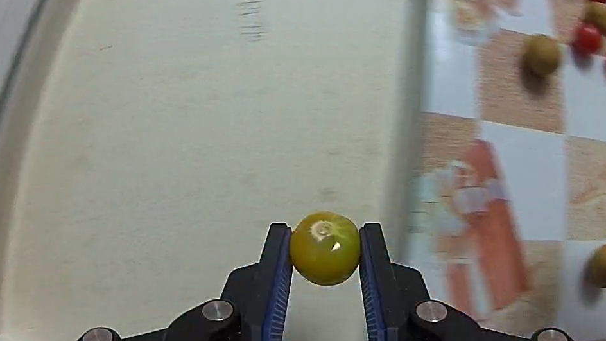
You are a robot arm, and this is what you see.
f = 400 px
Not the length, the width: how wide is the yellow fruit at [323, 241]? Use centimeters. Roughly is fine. 2 centimeters.
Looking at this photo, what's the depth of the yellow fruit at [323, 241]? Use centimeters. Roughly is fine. 11 centimeters.
